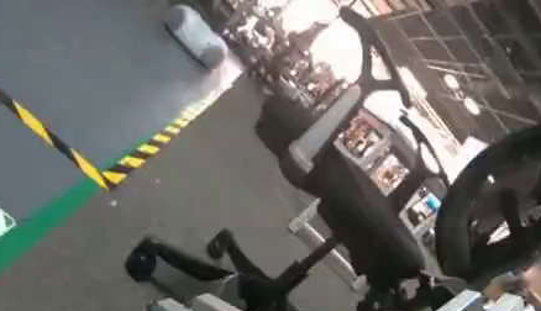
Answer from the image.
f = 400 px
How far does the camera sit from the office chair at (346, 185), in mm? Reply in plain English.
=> Judging by eye, the office chair at (346, 185) is 792 mm from the camera.
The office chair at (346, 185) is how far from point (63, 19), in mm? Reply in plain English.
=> Between point (63, 19) and the office chair at (346, 185), the distance is 1603 mm.
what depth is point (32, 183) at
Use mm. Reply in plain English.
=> Point (32, 183) sits 961 mm from the camera.
